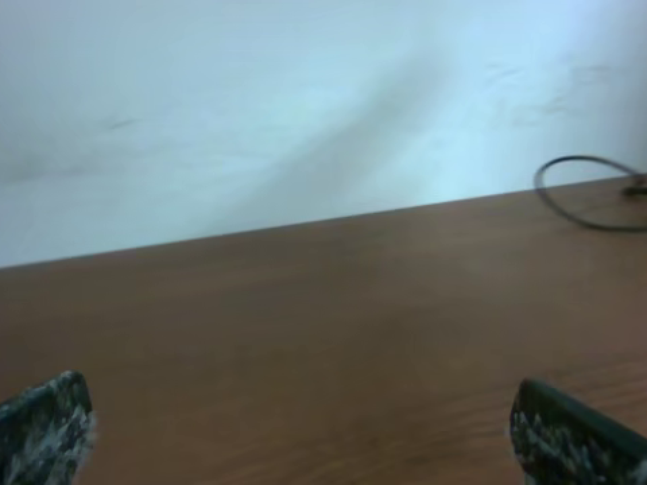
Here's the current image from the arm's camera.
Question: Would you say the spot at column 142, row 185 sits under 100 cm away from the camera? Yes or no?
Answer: yes

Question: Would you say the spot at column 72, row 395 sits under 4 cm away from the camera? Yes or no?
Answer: no

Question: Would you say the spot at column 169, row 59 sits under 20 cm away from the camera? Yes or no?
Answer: no

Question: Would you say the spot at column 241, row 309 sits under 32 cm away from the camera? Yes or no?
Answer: no

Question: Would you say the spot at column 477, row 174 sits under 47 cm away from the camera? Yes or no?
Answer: no

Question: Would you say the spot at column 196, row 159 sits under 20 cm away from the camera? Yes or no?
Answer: no

